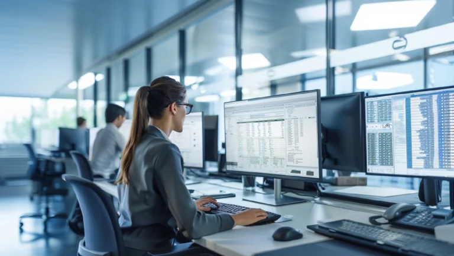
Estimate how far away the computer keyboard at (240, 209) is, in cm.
162.2
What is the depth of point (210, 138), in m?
2.855
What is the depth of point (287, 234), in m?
1.206
